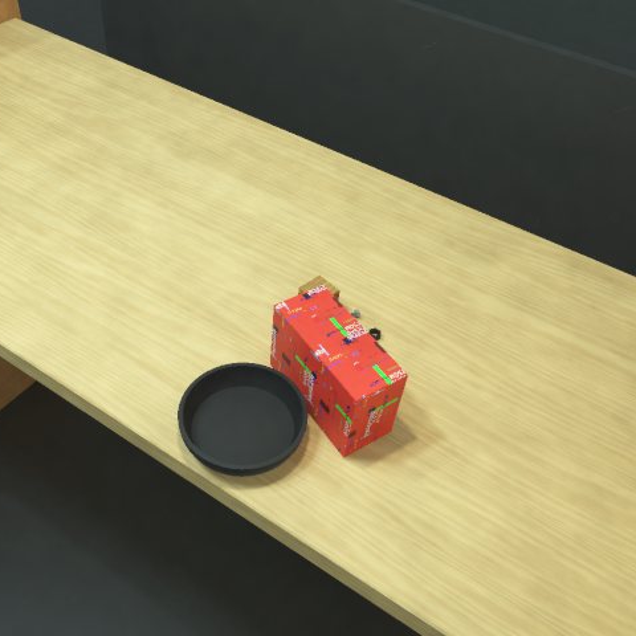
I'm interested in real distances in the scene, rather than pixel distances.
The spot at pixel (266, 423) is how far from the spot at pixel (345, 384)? ~11.1 centimeters
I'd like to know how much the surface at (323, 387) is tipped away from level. ~90 degrees
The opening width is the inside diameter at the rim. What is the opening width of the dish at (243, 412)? ~11.4 centimeters
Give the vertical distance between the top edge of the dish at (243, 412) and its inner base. ~2.4 centimeters
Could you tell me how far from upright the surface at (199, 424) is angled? ~89 degrees
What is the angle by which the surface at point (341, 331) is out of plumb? ~90 degrees
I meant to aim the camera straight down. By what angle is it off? ~44 degrees
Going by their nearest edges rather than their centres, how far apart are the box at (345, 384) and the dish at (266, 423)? ~0.4 centimeters
